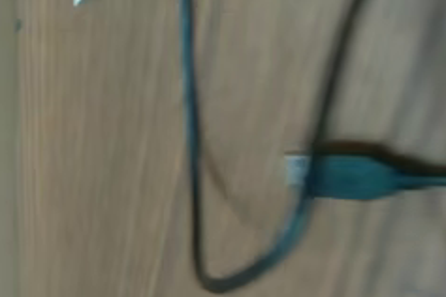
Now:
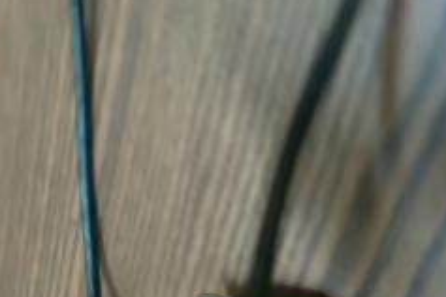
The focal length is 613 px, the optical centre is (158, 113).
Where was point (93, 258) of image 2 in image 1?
[193, 135]
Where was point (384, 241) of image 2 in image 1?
[439, 96]
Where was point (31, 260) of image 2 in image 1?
[139, 144]
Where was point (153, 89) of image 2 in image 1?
out of view
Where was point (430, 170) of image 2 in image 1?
out of view
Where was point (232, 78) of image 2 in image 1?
out of view
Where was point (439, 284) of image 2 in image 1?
out of view
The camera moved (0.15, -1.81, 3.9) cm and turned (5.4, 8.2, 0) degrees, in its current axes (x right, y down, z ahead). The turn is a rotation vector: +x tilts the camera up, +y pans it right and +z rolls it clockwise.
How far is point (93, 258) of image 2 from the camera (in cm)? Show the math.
Same point in image 1: (193, 135)
Lens distortion: small
Without the rotation = (193, 135) rotated by (-5.4, -8.2, 0) degrees = (105, 193)
Disparity in y = 193 - 258 = -65 px
Pixels from centre = 193 - 113 = 80 px
Depth = (focal length * move down - pixels from centre * move ahead) / disparity = (613 * (-1.81) - 80 * 3.9) / (-65) = (-1109.53 - 312) / (-65) = -1421.53 / (-65) = 21.9 cm
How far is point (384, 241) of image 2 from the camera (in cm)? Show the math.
Same point in image 1: (439, 96)
Lens distortion: small
Without the rotation = (439, 96) rotated by (-5.4, -8.2, 0) degrees = (339, 153)
Disparity in y = 153 - 241 = -88 px
Pixels from centre = 153 - 113 = 40 px
Depth = (focal length * move down - pixels from centre * move ahead) / disparity = (613 * (-1.81) - 40 * 3.9) / (-88) = (-1109.53 - 156) / (-88) = -1265.53 / (-88) = 14.4 cm
